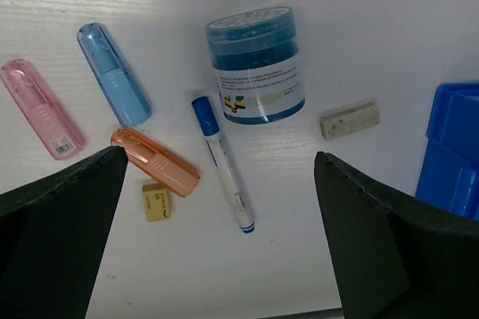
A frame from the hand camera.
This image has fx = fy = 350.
Measured left/right from the fingertips, the pink bar at x=27, y=85 sits 150 mm left.
The gap between the jaw tips and the pen at x=201, y=105 is about 144 mm.
The axial distance from the jaws to the pink bar at x=27, y=85 is 103 mm.
